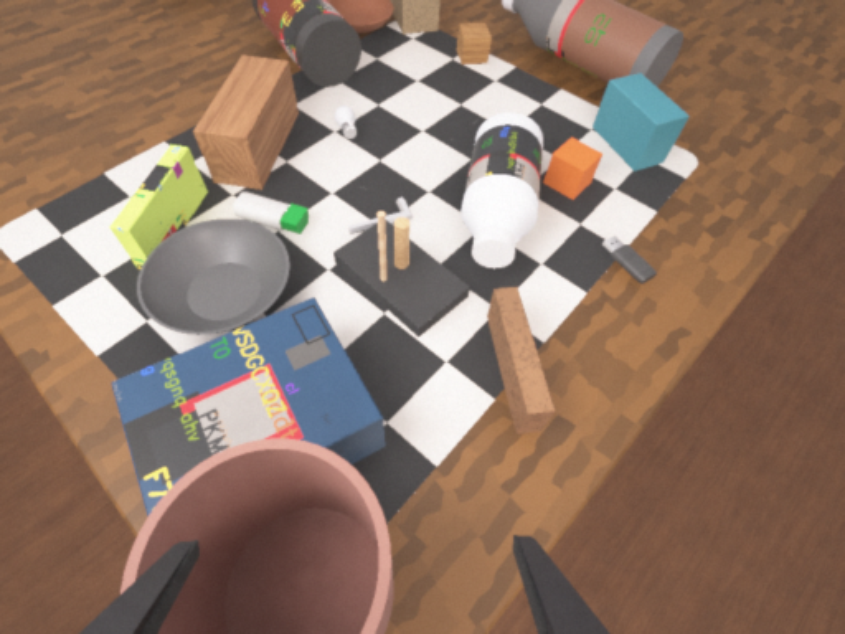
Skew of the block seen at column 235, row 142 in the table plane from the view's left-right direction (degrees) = 81
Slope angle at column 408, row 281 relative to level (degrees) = 0
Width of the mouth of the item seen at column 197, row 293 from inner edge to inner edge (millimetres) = 96
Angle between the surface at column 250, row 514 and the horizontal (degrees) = 90
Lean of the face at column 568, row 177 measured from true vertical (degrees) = 0
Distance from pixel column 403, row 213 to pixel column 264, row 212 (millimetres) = 108
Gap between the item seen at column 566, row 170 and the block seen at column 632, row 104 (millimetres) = 44
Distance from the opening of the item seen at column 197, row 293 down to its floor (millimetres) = 21
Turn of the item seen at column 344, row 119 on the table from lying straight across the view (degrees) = 74
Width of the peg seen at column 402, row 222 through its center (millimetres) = 11
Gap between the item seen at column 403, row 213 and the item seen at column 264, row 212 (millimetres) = 32
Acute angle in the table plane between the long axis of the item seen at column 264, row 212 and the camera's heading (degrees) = 74
